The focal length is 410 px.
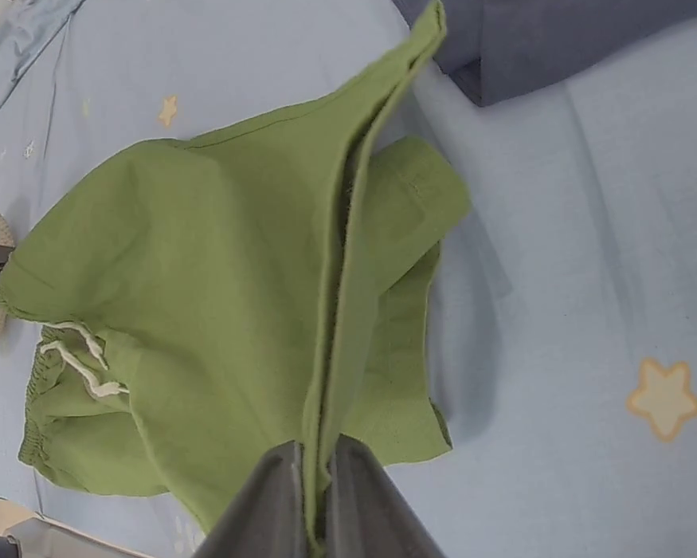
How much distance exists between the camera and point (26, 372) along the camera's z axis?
48.8cm

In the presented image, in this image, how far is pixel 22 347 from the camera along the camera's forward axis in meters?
0.503

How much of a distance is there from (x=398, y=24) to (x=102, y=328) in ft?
1.116

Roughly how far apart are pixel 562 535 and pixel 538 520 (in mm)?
15

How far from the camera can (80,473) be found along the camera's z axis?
1.166ft

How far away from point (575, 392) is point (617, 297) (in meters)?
0.049

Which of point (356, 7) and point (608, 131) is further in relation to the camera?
point (356, 7)

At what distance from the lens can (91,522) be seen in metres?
0.377

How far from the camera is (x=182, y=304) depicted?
0.287m

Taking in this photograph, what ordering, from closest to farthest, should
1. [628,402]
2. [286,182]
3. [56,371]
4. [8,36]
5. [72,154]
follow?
[628,402] → [286,182] → [56,371] → [72,154] → [8,36]

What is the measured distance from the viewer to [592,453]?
0.182m

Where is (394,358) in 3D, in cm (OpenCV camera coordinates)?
(2.3, 4.0, 20.9)

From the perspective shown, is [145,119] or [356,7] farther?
[145,119]

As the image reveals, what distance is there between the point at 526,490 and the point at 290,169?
23.6cm

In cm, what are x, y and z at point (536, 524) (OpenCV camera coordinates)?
(9.8, 12.6, 19.0)

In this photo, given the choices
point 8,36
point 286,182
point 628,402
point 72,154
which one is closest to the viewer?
point 628,402

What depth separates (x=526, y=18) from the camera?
0.193 metres

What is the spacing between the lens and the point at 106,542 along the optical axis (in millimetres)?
363

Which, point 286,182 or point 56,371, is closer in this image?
point 286,182

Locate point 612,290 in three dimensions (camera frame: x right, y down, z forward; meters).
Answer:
(0.128, 0.008, 0.183)

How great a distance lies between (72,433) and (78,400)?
0.163 feet

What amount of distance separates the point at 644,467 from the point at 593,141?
161mm

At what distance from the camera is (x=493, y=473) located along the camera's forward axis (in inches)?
8.04
